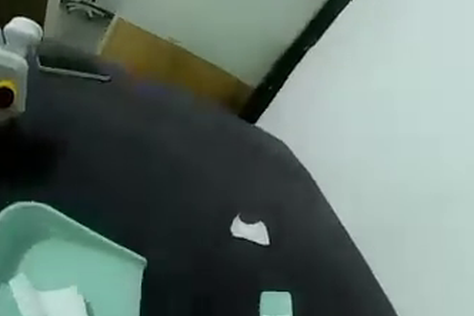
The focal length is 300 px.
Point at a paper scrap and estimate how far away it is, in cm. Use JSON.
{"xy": [250, 232], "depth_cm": 38.9}
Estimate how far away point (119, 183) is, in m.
0.295
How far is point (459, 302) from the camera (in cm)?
41.2
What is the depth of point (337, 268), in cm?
46.7
